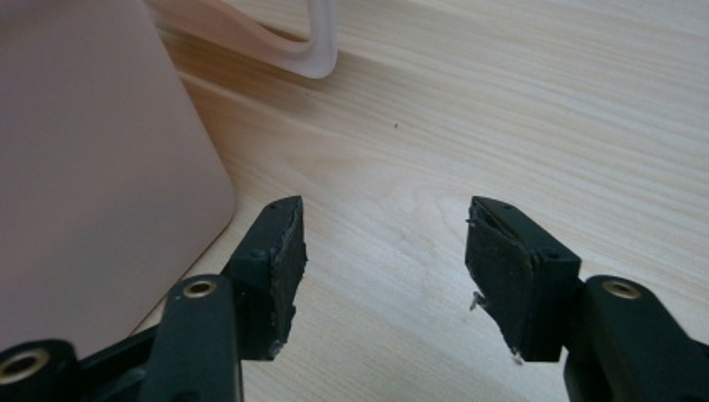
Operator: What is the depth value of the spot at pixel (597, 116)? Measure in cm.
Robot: 22.1 cm.
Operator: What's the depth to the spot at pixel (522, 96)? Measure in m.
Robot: 0.233 m.
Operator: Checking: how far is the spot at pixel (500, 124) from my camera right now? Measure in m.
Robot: 0.220 m.
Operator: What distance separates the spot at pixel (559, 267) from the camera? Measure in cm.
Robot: 6.8 cm.
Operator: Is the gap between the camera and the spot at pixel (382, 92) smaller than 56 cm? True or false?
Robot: True.
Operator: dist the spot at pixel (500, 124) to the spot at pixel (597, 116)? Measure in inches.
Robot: 2.4 in.
